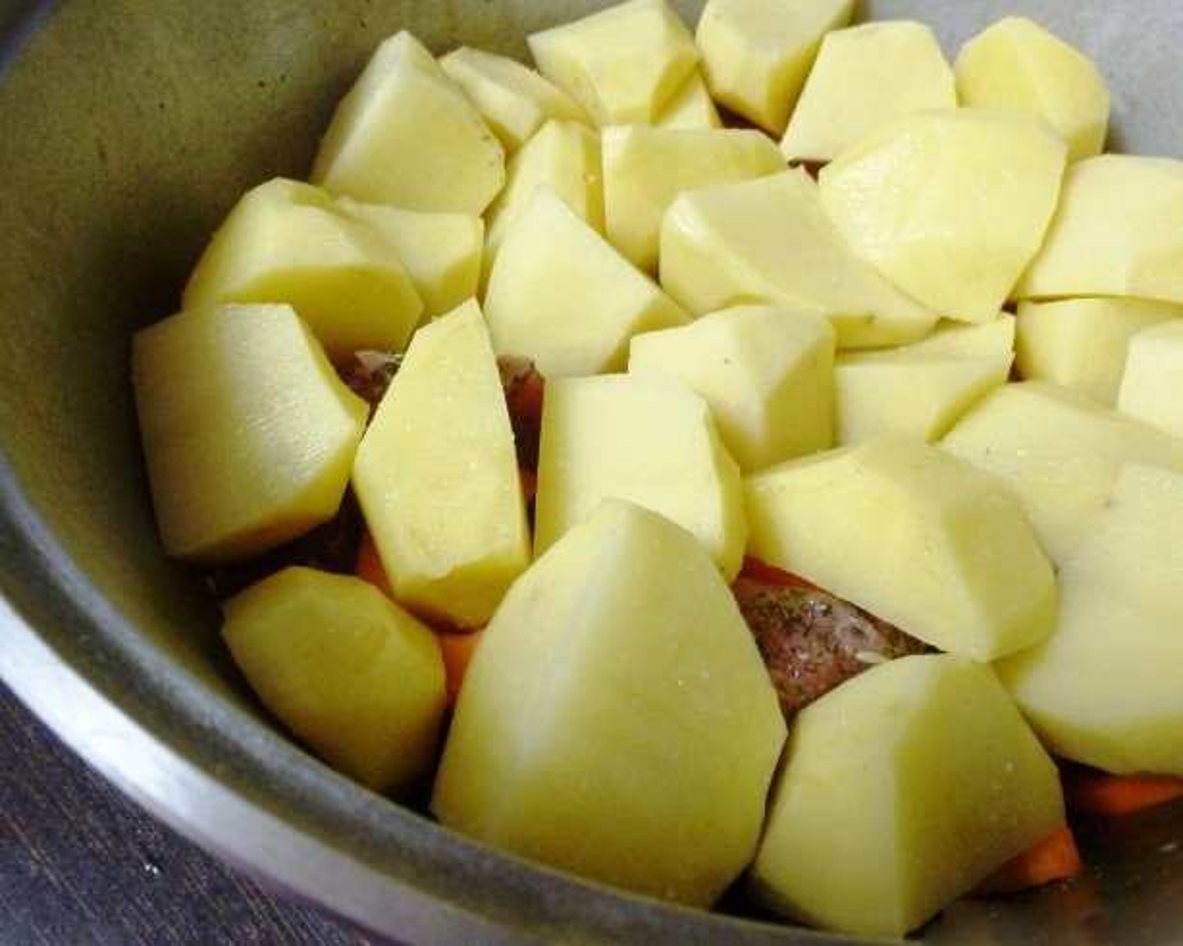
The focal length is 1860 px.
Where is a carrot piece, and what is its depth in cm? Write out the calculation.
Location: (1035, 866)
Edge pixels: (975, 893), (1076, 846)
Span in the image = sqrt((1076 - 975)**2 + (893 - 846)**2) = 111 px
Actual span ~ 1.8 cm
Distance from the camera = focal length * actual span / span in the image = 1860 * 1.8 / 111 = 30.2 cm
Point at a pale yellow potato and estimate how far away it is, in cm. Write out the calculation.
Location: (617, 717)
Edge pixels: (613, 501), (621, 887)
Span in the image = sqrt((621 - 613)**2 + (887 - 501)**2) = 386 px
Actual span ~ 5.6 cm
Distance from the camera = focal length * actual span / span in the image = 1860 * 5.6 / 386 = 27.0 cm
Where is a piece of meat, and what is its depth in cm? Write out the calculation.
Location: (814, 638)
Edge pixels: (740, 611), (923, 652)
Span in the image = sqrt((923 - 740)**2 + (652 - 611)**2) = 188 px
Actual span ~ 3.1 cm
Distance from the camera = focal length * actual span / span in the image = 1860 * 3.1 / 188 = 30.7 cm
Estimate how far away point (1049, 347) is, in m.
0.354
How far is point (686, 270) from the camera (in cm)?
34.9
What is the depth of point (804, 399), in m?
0.330
